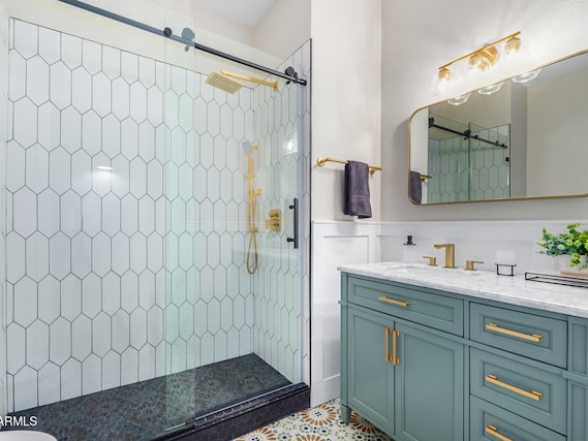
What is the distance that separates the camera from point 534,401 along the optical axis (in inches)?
40.4

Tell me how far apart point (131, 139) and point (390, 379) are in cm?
215

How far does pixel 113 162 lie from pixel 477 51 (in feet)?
7.57

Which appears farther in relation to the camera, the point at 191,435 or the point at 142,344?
the point at 142,344

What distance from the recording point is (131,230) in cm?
216

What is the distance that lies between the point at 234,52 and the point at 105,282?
5.67 ft

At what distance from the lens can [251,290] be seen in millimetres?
2411

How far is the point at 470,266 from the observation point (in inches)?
67.2

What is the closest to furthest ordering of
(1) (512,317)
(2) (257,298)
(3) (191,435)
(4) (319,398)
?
(1) (512,317), (3) (191,435), (4) (319,398), (2) (257,298)

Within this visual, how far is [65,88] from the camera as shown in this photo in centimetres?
195

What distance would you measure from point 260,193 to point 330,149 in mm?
587

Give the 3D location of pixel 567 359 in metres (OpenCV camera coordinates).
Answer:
(0.84, 0.43, 0.96)

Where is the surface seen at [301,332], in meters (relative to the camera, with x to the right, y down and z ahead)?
(0.05, 0.72, 2.03)

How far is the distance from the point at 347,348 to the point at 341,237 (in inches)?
27.6

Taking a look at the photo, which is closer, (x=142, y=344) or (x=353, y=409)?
(x=353, y=409)

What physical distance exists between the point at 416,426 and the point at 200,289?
1.56 meters

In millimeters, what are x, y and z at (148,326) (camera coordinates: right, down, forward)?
(-1036, 757, 2235)

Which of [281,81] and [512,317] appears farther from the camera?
[281,81]

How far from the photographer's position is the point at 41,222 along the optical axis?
6.23 ft

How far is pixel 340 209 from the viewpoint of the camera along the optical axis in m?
2.11

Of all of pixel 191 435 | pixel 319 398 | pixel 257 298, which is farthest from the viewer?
pixel 257 298

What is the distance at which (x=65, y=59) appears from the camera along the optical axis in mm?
1945

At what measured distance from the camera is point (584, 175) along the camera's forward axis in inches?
54.2
